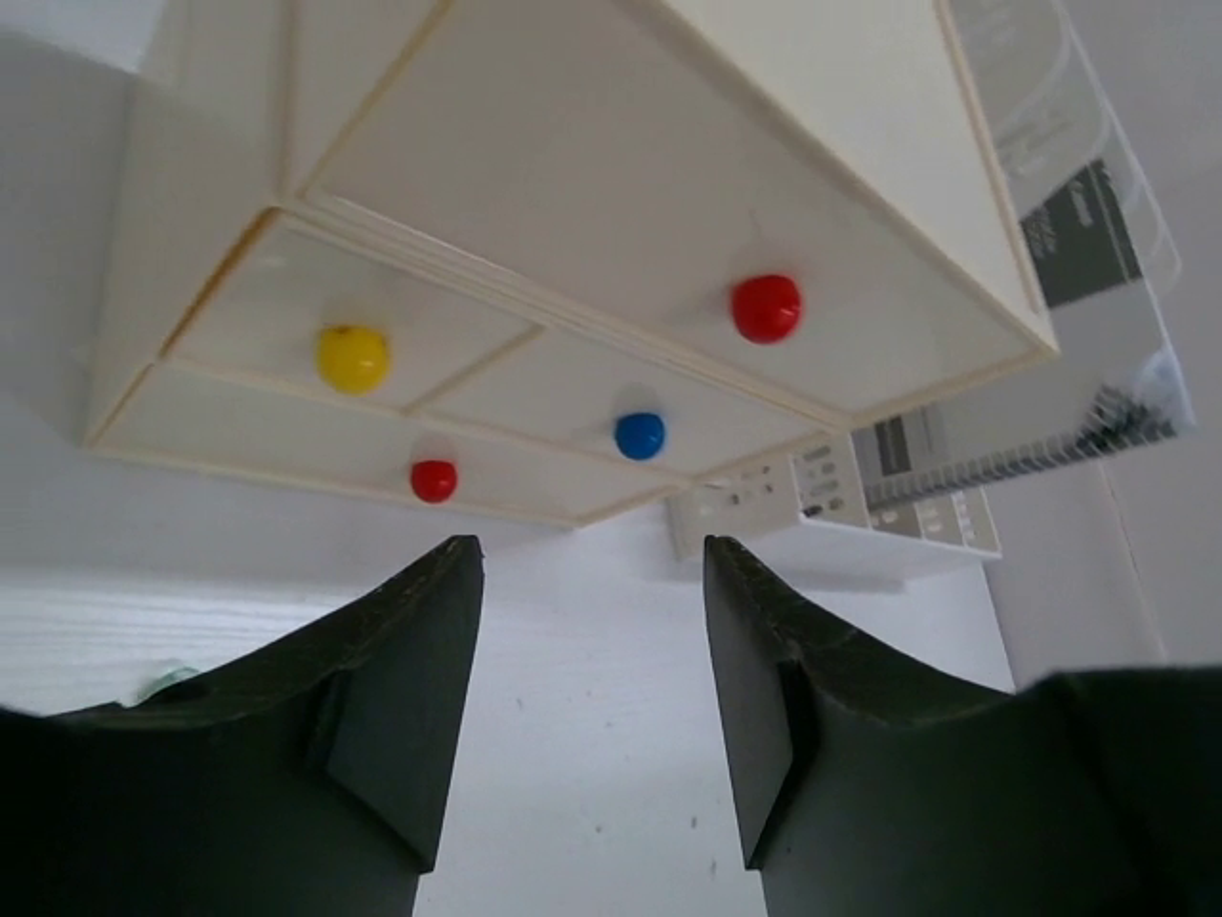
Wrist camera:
If the red knob located at [766, 304] and the yellow knob located at [354, 354] traded places in a tray, with the yellow knob located at [354, 354] moving to where the red knob located at [766, 304] is, which way in the image would the yellow knob located at [354, 354] move, left or right? right
Were the photo reflected across its horizontal midline, where would the yellow knob located at [354, 354] end up, left or right? left
A crop window starts centred on the image; to bring it closer to the drawer located at [188, 419], should it slide left or right? left
Splitting the image down the middle, would the right piece hold more or less of the drawer located at [188, 419] than the left piece? less
